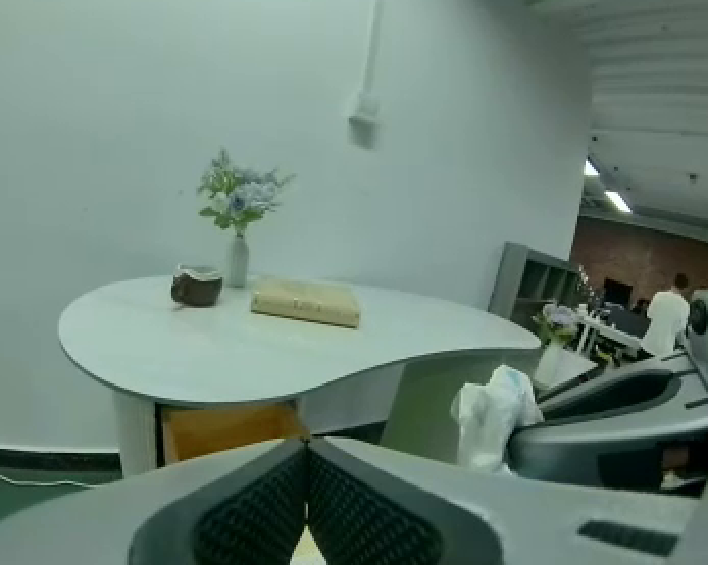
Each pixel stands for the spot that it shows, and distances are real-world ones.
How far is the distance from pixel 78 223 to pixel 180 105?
42.3 cm

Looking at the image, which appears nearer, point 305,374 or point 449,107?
point 305,374

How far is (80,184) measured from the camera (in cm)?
58.9

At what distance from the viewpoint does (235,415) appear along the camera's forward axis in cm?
48.9

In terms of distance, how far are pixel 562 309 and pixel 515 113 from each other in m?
0.96

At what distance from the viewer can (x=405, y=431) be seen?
0.99m

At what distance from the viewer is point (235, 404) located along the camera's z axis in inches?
12.23

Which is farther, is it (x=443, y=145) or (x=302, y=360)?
(x=443, y=145)

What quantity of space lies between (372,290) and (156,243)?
702mm

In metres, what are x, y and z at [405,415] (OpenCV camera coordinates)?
(0.179, 0.440, 0.985)

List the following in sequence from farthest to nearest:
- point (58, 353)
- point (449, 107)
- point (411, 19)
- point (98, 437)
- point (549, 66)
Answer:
point (549, 66) > point (449, 107) > point (411, 19) > point (98, 437) > point (58, 353)

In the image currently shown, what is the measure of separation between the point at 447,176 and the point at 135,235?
115.4 cm

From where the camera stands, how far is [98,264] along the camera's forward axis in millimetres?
660

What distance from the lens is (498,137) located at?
1357 millimetres

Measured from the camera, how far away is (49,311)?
0.60m

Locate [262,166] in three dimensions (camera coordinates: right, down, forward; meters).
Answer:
(-0.260, -0.345, 0.843)

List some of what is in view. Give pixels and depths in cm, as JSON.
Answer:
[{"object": "drawer", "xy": [229, 433], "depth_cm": 49.0}]

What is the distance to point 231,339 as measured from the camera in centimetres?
45.2
